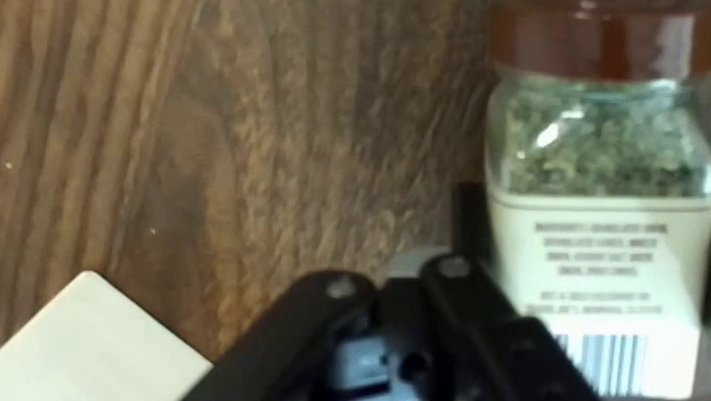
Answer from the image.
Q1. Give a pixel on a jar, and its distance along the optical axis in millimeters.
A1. x=602, y=148, 131 mm

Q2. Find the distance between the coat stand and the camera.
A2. Not visible.

